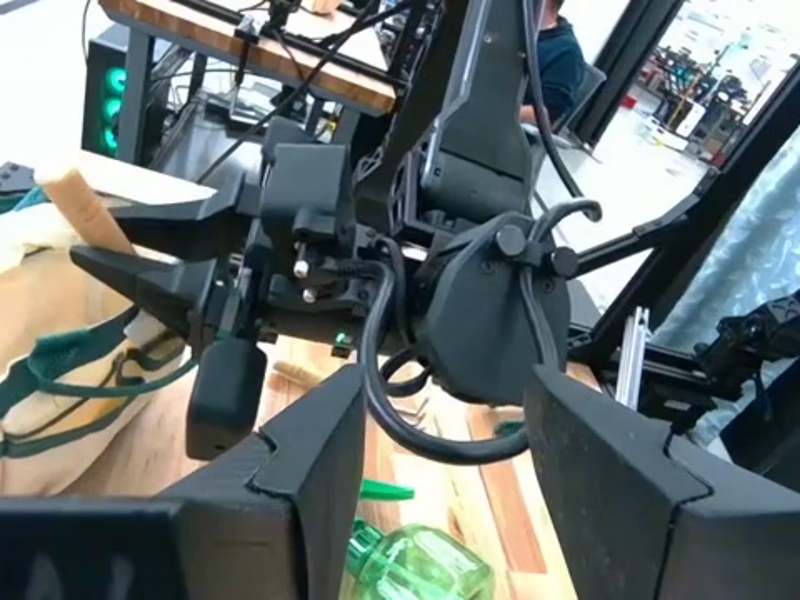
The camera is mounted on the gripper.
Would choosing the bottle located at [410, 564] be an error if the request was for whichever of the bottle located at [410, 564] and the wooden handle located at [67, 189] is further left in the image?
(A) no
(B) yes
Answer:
B
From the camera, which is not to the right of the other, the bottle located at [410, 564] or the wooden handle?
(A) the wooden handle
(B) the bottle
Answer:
A
